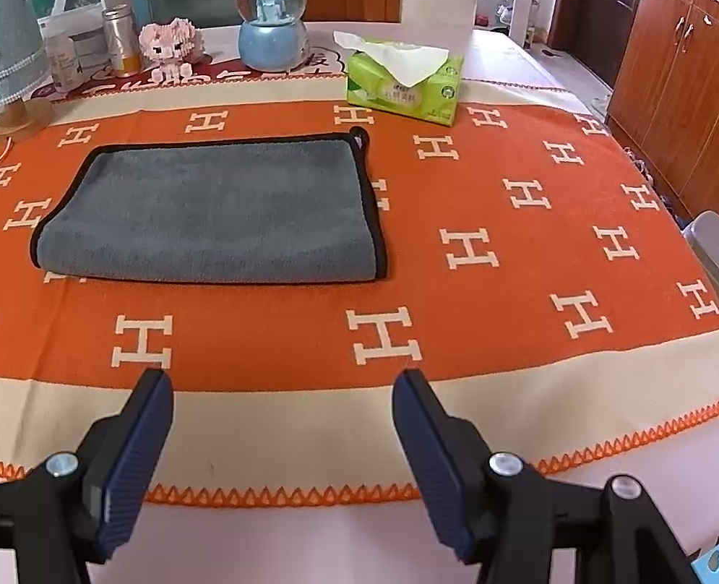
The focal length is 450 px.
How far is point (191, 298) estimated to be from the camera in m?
0.320

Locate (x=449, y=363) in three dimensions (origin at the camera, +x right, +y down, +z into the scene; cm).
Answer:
(6.5, 5.1, 30.8)

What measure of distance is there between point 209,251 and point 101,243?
94 mm

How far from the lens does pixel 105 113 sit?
0.481m

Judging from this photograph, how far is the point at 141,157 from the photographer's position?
0.404 m

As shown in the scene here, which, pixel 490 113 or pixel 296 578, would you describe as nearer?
pixel 296 578

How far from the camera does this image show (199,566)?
0.209 m

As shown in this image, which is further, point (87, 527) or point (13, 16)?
point (13, 16)

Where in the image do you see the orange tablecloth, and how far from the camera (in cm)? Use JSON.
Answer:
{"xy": [497, 312], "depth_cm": 33.8}

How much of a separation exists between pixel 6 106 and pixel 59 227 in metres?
0.335

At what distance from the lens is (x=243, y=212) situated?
36.4 centimetres

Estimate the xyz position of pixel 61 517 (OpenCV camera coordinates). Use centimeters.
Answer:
(-5.1, 4.3, 5.9)

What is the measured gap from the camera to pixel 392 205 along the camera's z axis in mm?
402

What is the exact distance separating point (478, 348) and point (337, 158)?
221mm

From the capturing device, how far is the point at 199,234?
0.344m

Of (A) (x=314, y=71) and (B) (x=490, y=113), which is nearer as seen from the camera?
(B) (x=490, y=113)

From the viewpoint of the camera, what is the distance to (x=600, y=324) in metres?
0.337

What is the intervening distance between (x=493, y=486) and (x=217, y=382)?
235 mm
